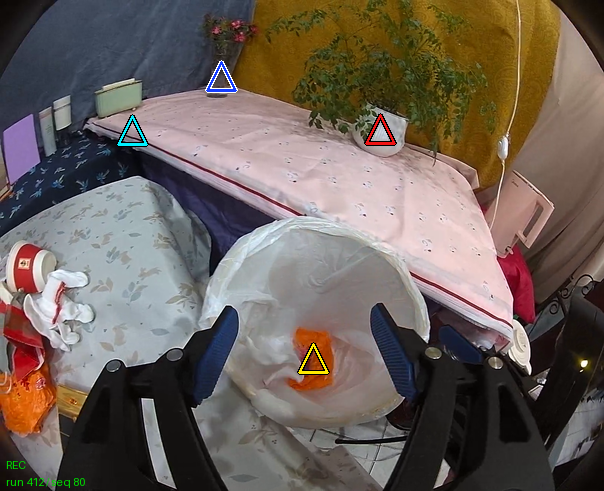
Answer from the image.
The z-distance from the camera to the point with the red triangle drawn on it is 540 mm.
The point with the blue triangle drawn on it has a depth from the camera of 778 mm.
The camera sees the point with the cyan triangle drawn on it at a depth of 420 mm.
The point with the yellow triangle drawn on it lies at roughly 389 mm from the camera.
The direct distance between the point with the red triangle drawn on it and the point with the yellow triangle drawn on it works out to 568 mm.
